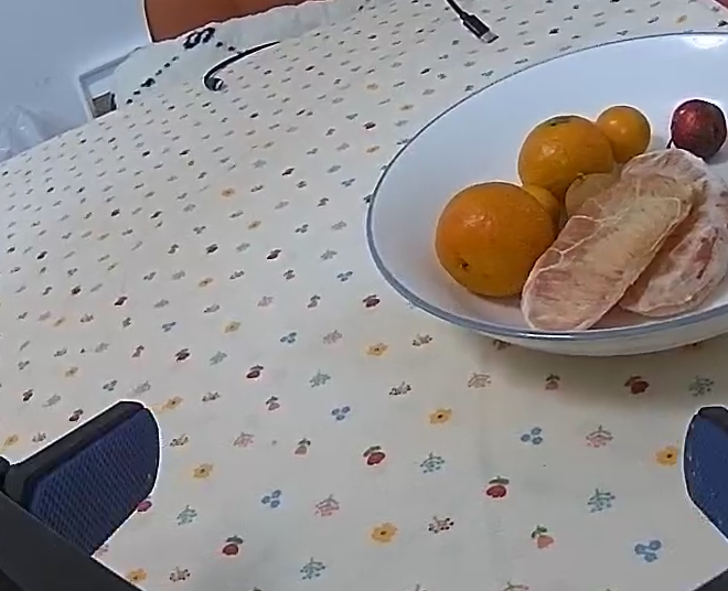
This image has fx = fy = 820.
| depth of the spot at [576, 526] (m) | 0.223 |
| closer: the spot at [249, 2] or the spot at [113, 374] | spot at [113, 374] |
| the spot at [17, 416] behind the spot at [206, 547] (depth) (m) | 0.104 |
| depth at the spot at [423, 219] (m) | 0.332 |
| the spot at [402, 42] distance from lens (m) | 0.592 |
